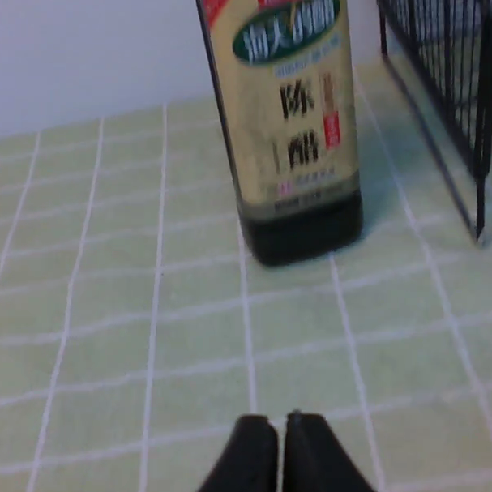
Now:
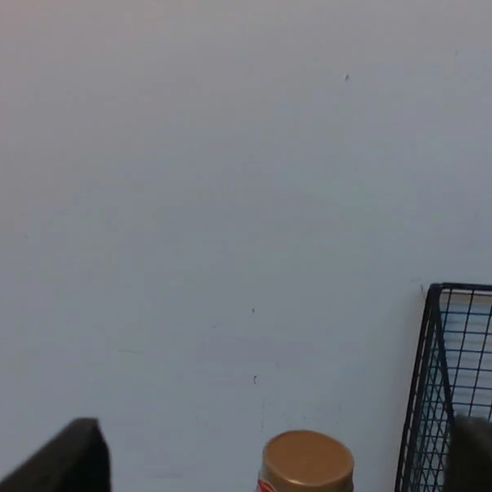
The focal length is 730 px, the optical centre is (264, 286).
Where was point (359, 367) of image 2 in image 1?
out of view
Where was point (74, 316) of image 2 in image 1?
out of view
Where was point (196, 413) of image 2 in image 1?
out of view
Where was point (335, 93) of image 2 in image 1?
out of view
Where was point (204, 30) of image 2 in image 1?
out of view
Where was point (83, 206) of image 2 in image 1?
out of view
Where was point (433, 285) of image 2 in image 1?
out of view
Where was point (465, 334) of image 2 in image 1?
out of view
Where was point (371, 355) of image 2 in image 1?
out of view
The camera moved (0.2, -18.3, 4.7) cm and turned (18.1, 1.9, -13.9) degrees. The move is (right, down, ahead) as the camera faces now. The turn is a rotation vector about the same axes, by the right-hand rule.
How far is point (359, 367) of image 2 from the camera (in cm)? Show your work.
In image 1: out of view, so can't triangulate
Depth by eye ≈ 47.7 cm
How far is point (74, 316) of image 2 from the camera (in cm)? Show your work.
In image 1: out of view, so can't triangulate
Depth by eye ≈ 45.9 cm
